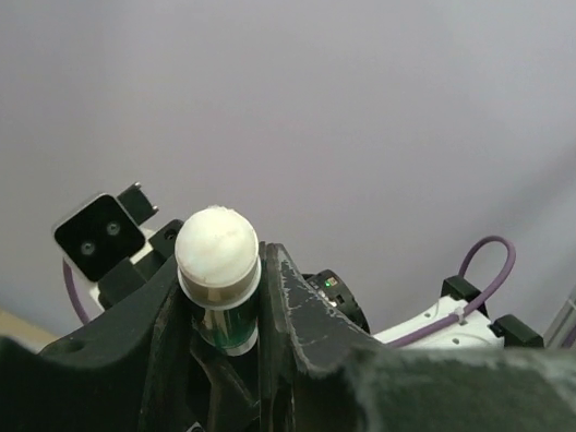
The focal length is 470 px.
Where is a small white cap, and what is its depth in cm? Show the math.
Location: (218, 238)
Edge pixels: (175, 247), (258, 247)
Size in pixels = 258 - 175 = 83 px
Real size ≈ 1.9 cm
Depth = focal length · real size / size in pixels = 470 · 1.9 / 83 = 10.8 cm
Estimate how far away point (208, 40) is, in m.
0.712
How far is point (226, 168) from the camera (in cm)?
74.6
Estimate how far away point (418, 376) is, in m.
0.033
